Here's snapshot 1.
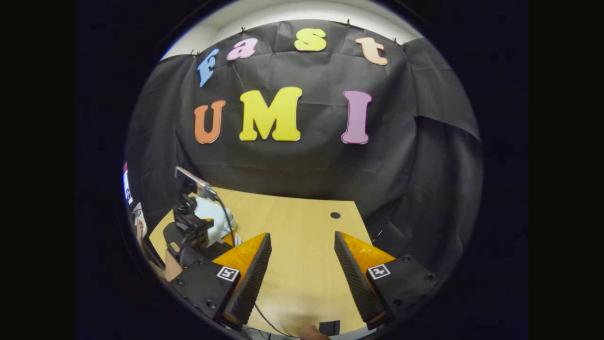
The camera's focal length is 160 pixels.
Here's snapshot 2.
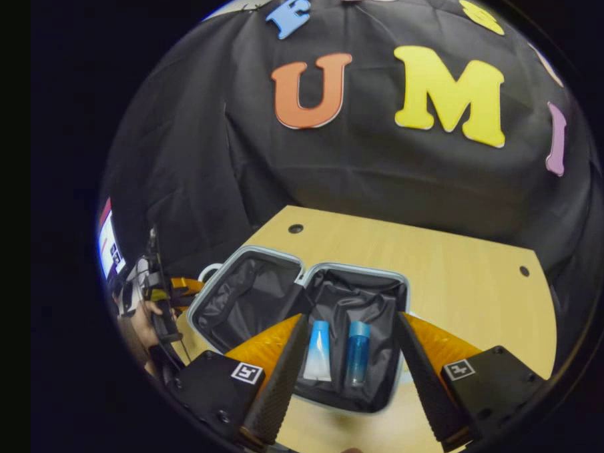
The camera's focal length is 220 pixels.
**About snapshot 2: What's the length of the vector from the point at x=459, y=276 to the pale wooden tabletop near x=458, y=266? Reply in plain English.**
Around 4.1 cm, point to point.

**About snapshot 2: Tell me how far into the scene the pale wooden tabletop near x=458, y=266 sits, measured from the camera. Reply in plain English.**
The camera is 46.7 cm from the pale wooden tabletop near x=458, y=266.

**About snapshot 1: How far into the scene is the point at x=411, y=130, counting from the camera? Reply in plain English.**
70.5 cm from the camera.

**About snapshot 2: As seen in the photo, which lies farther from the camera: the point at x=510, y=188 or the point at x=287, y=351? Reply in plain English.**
The point at x=510, y=188 is further away.

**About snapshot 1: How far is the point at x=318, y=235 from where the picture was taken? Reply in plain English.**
I'd estimate 63.3 cm.

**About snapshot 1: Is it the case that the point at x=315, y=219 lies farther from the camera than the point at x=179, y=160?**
no

